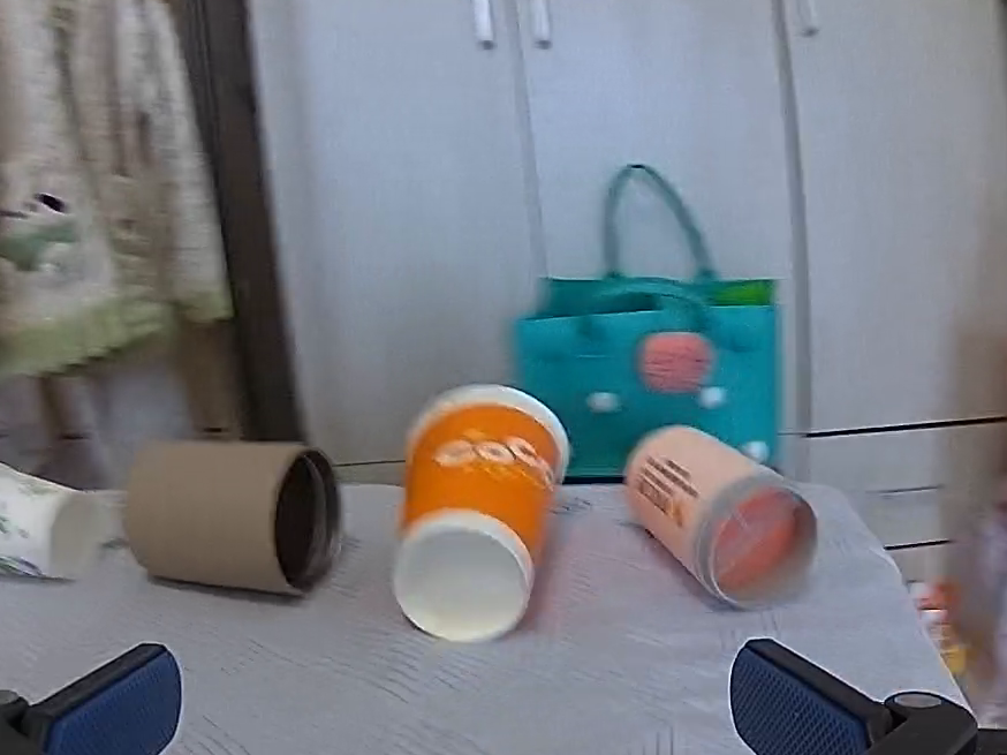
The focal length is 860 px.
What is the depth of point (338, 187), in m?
1.063
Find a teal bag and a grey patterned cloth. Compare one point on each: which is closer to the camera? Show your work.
Teal bag: at (625, 357), depth: about 88.9 cm
Grey patterned cloth: at (362, 753), depth: about 29.2 cm
Compare the depths: 29.2 < 88.9
Closer to the camera: grey patterned cloth
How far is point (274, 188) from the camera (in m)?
1.071
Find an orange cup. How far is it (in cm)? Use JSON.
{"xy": [484, 461], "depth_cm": 38.8}
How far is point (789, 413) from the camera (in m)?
1.078
